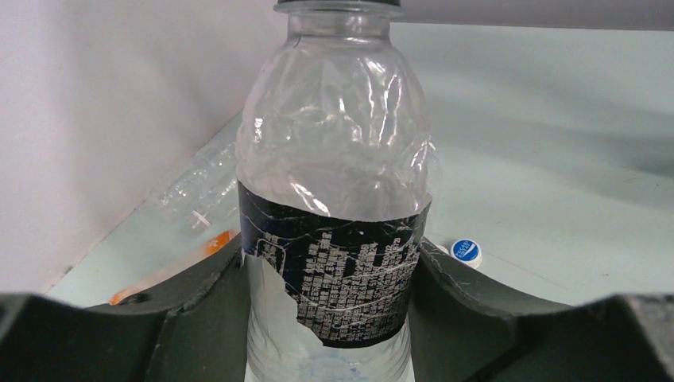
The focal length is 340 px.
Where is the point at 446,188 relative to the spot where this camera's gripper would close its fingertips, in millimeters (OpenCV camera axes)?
(134, -22, 271)

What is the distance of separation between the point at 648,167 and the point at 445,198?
0.688 feet

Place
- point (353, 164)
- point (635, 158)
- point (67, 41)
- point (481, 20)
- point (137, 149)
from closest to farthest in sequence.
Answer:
point (353, 164) → point (635, 158) → point (67, 41) → point (137, 149) → point (481, 20)

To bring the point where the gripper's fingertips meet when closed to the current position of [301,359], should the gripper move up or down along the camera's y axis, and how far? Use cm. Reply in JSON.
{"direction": "down", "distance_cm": 2.8}

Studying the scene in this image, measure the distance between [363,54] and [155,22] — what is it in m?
0.607

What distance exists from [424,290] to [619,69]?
53.9cm

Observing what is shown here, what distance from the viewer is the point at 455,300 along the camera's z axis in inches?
2.84

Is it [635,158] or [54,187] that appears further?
[54,187]

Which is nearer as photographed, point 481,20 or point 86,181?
point 86,181

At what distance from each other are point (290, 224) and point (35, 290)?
0.670m

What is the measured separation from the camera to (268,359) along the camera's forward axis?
10.1 centimetres

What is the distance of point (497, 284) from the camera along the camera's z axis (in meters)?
0.083

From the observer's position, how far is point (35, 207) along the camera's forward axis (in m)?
0.504

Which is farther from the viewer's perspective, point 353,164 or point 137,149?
point 137,149

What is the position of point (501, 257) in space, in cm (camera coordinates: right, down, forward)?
(16.5, 6.7, 34.8)

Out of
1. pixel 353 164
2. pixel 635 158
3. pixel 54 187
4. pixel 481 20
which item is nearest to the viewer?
pixel 353 164

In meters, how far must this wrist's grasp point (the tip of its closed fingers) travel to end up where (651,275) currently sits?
0.318

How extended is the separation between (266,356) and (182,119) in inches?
24.41

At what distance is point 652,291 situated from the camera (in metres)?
0.290

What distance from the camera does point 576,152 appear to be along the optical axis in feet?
1.302

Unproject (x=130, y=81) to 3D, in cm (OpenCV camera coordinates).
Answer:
(-33.9, -17.9, 54.9)

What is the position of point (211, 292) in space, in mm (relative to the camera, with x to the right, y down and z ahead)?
(-30, 23, 79)

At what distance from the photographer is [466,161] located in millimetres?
439

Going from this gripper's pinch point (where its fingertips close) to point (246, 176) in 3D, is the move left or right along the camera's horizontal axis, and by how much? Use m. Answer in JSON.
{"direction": "left", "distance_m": 0.021}

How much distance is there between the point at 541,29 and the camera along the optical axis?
565mm

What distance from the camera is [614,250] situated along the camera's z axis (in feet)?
1.045
